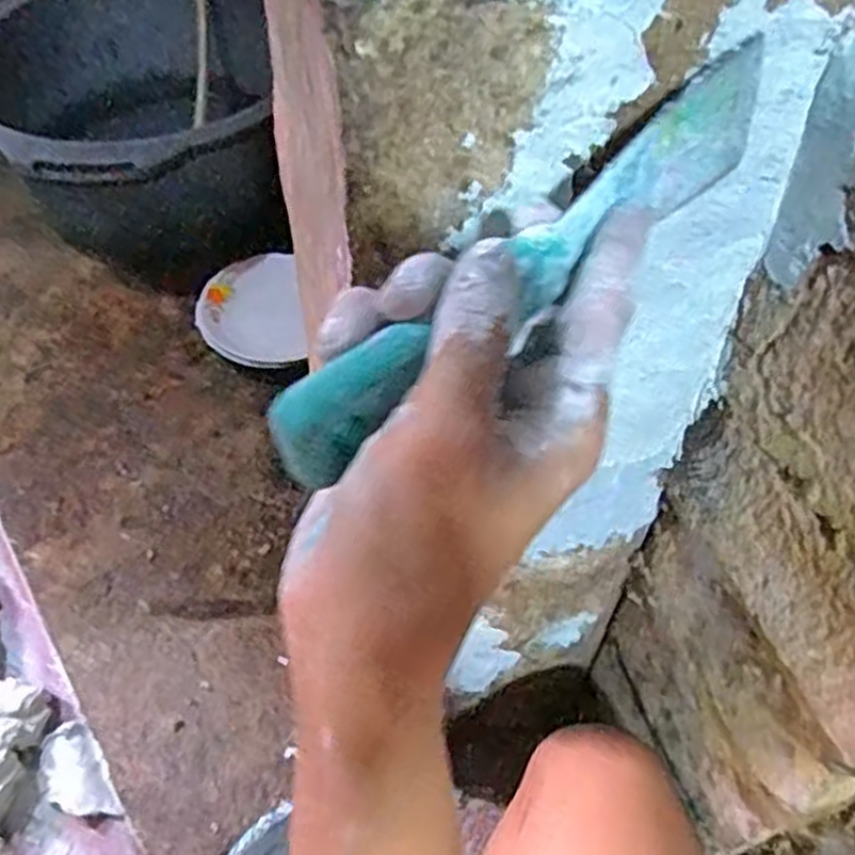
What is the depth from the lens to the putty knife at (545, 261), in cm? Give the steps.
Opposite edges: (278, 457), (759, 77)
Physical size across the view ≈ 17.8 cm
Size in pixels = √((759 - 278)² + (457 - 77)²) = 613 px
Focal length ≈ 850 px
Distance = focal length · physical size / size in pixels = 850 · 17.8 / 613 = 24.7 cm
